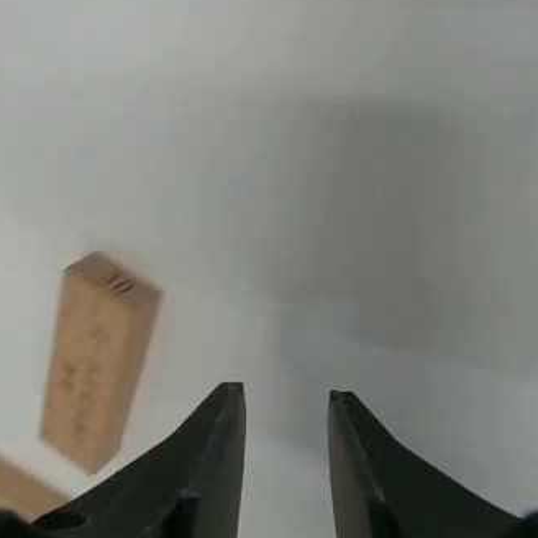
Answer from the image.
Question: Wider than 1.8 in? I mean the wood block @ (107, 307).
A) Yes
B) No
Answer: B)

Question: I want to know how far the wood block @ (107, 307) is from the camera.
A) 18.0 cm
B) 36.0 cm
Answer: A)

